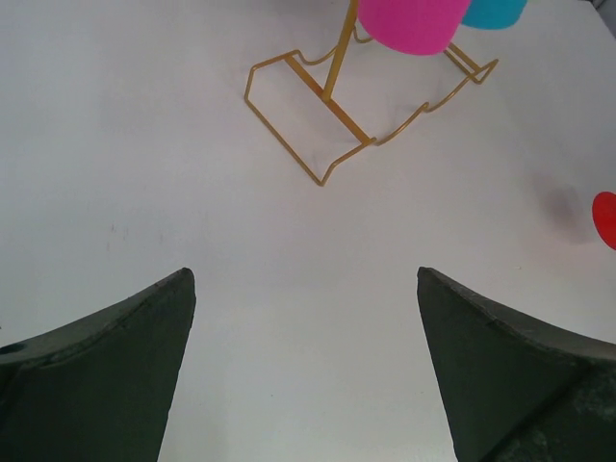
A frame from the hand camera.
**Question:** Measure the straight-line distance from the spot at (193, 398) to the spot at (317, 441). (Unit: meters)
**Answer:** 0.115 m.

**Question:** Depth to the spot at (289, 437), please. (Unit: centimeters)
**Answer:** 32.7 cm.

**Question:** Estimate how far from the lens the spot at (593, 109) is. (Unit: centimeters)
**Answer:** 61.7 cm.

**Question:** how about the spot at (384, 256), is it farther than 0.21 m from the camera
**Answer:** Yes.

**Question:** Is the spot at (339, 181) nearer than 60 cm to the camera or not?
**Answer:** Yes.

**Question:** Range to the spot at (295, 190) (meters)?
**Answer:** 0.428 m.

